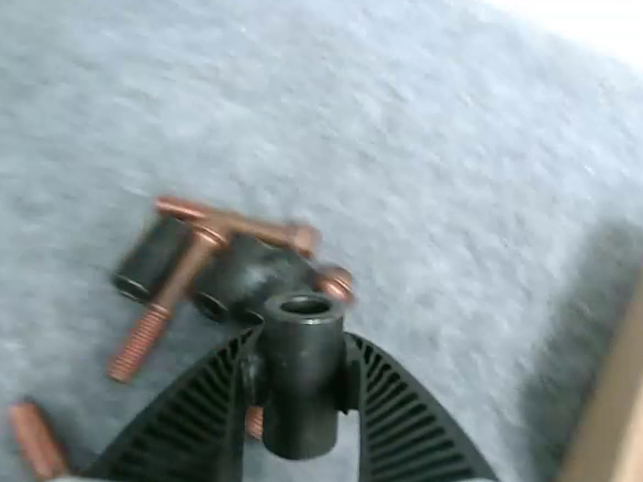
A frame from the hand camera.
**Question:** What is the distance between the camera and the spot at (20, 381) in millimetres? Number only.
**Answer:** 177

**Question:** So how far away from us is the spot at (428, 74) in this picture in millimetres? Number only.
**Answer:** 332

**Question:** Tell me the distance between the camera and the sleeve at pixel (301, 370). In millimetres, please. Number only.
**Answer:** 107

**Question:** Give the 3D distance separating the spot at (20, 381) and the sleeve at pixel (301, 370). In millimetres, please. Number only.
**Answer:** 126

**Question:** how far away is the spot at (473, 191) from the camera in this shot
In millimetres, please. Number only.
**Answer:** 274

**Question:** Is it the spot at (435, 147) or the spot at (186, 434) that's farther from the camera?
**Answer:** spot at (435, 147)

